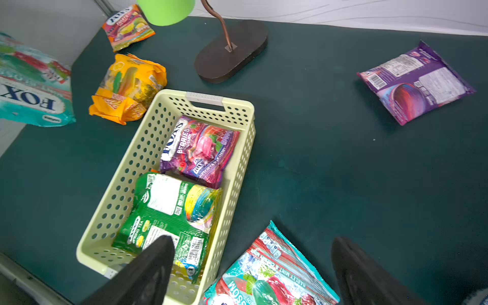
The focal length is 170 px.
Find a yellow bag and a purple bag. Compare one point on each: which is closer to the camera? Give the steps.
Yellow bag: pixel (134, 79), depth ≈ 41.9 cm
Purple bag: pixel (415, 84), depth ≈ 34.1 cm
Comparison: 34.1 < 41.9
Closer to the camera: purple bag
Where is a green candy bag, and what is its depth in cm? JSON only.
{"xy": [175, 206], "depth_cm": 30.0}
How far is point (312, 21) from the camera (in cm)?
47.8
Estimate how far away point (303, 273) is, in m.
0.26
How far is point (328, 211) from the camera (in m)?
0.30
